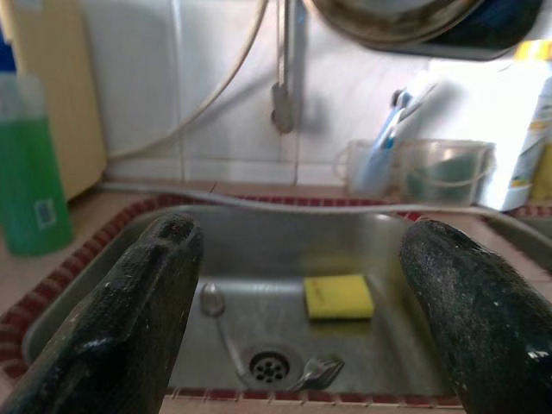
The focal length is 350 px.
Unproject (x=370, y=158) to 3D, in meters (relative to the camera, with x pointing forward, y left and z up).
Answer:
(0.510, -0.137, 0.071)

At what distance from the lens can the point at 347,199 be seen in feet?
1.748

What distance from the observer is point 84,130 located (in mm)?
477

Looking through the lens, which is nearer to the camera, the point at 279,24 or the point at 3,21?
the point at 3,21

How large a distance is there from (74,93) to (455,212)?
1.799 feet

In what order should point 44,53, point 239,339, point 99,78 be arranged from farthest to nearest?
point 99,78
point 239,339
point 44,53

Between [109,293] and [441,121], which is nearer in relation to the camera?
[109,293]

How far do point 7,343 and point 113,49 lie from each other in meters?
0.432

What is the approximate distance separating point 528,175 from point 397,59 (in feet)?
0.841

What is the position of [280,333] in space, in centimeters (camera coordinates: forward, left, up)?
(49.1, -0.5, -18.0)

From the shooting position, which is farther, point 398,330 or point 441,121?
point 441,121

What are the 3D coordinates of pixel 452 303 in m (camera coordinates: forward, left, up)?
(0.076, -0.039, -0.021)

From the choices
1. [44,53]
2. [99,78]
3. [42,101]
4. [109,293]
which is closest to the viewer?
[109,293]

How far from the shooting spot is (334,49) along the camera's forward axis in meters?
0.516

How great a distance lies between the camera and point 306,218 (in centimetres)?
51.8

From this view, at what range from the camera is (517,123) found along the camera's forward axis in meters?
0.462

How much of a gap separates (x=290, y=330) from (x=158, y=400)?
1.462 ft

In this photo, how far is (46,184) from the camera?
1.113ft

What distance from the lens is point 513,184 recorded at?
0.489 m

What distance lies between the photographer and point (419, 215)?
48.8 centimetres

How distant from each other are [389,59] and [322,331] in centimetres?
41.8

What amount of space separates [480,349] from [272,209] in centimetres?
44.5

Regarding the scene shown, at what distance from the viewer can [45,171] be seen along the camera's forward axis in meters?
0.338
